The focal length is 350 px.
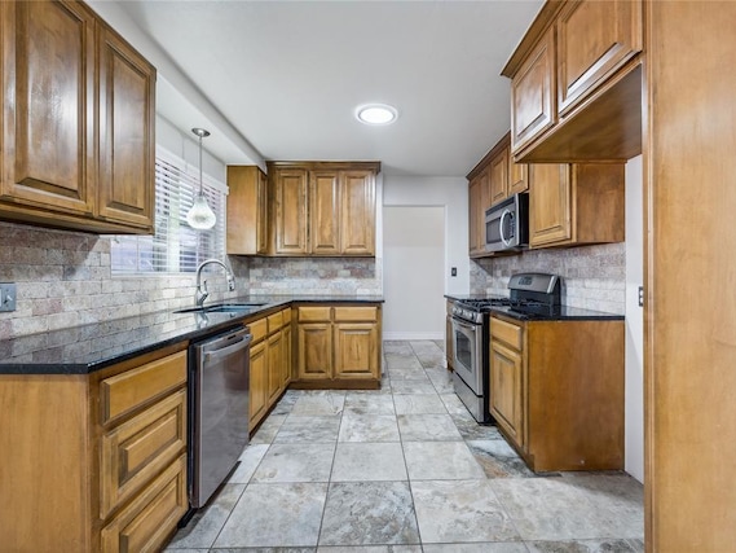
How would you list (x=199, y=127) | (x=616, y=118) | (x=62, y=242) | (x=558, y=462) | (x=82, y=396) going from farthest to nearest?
1. (x=199, y=127)
2. (x=558, y=462)
3. (x=62, y=242)
4. (x=616, y=118)
5. (x=82, y=396)

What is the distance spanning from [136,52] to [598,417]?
3.11m

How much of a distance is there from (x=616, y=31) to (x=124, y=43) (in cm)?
201

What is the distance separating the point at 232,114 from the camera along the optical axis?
2.67 meters

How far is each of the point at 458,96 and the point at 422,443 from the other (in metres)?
2.35

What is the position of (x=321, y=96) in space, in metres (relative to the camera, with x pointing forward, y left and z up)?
(2.35, 0.30, 1.19)

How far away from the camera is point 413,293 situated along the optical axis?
625cm

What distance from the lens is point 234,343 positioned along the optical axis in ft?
6.56

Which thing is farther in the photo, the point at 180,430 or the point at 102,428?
the point at 180,430

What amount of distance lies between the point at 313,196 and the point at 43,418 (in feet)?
10.0

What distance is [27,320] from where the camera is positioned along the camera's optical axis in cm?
151

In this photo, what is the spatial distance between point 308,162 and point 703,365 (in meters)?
3.59

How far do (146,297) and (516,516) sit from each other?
243cm

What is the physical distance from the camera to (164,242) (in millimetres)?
2603

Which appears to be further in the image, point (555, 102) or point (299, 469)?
point (299, 469)

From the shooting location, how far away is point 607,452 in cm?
201

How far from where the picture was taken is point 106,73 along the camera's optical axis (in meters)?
1.55

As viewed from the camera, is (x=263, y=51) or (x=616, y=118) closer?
(x=616, y=118)

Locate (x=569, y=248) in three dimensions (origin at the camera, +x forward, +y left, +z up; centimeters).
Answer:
(256, -150, 21)

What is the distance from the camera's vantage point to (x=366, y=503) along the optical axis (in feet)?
5.81

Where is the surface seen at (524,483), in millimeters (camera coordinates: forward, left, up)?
(1913, -868, -1143)

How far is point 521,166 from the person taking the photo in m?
2.80

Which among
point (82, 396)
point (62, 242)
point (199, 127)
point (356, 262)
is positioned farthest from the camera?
point (356, 262)
